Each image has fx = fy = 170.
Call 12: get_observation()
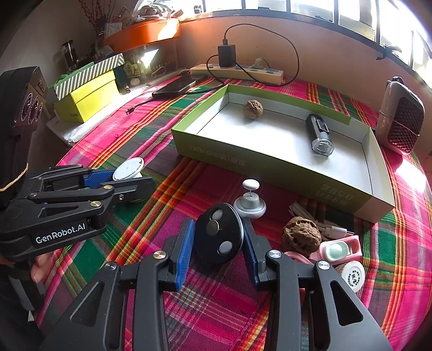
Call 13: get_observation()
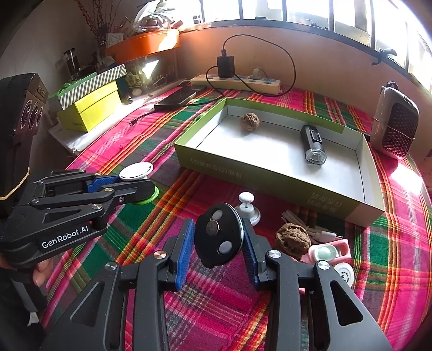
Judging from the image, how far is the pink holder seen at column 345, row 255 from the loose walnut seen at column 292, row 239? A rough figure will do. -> about 55 millimeters
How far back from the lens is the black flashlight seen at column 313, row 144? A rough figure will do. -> about 182 millimeters
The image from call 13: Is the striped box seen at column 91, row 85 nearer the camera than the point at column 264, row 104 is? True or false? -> false
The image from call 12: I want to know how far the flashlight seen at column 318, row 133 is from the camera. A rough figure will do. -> about 166 millimeters
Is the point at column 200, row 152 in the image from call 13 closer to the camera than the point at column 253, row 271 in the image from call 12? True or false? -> false
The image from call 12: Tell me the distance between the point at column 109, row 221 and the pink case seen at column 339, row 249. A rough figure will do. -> about 200 millimeters
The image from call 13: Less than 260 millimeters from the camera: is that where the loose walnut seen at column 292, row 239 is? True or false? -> true
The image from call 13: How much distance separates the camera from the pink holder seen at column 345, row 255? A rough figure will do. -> about 96 millimeters
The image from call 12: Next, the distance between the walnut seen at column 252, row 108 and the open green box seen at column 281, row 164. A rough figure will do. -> about 116 millimeters
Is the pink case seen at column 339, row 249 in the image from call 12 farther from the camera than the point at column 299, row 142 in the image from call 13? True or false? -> false
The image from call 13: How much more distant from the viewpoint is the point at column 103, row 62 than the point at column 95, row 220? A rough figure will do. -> about 327 millimeters
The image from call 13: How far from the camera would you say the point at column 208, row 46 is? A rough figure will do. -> about 432 millimeters
